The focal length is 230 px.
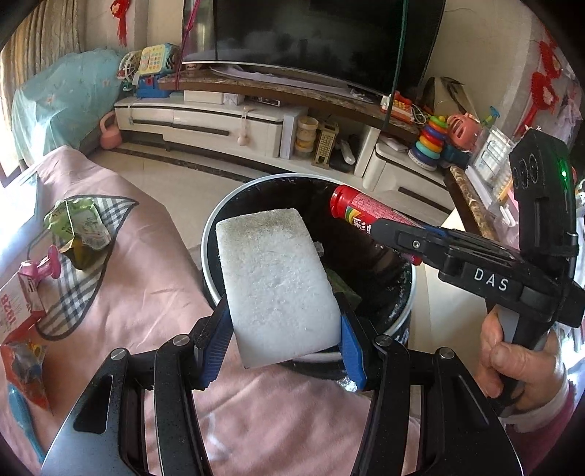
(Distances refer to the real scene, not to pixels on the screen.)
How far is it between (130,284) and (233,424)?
0.145m

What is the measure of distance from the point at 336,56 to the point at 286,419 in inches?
45.27

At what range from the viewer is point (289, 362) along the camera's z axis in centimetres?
14.5

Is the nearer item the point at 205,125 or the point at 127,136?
the point at 205,125

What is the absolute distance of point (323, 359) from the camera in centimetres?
13.5

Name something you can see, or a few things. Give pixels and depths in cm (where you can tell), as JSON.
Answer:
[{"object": "TV cabinet", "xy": [219, 125], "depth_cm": 93.6}, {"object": "white foam block", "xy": [276, 282], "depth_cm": 9.9}, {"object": "red packet", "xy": [24, 366]}, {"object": "green wrapper", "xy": [79, 227]}, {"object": "tube", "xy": [360, 211], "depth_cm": 17.0}, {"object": "pink cloth", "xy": [154, 256], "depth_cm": 18.4}]

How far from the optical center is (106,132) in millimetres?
1035

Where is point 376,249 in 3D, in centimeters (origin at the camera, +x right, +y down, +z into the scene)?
(11.1, 1.0, 24.9)

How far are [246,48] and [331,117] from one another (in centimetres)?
56.9

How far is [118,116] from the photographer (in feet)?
3.344

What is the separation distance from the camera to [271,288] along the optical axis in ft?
0.320

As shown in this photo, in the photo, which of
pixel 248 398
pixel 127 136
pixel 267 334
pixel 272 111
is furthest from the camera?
pixel 127 136

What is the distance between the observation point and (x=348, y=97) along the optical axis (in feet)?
2.641

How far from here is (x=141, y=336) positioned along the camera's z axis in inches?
5.67

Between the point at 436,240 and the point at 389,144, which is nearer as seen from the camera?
the point at 436,240

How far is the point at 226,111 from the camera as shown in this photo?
2.895ft

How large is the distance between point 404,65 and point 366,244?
0.939 meters

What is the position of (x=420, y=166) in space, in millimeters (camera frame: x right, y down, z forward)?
(586, -311, 782)
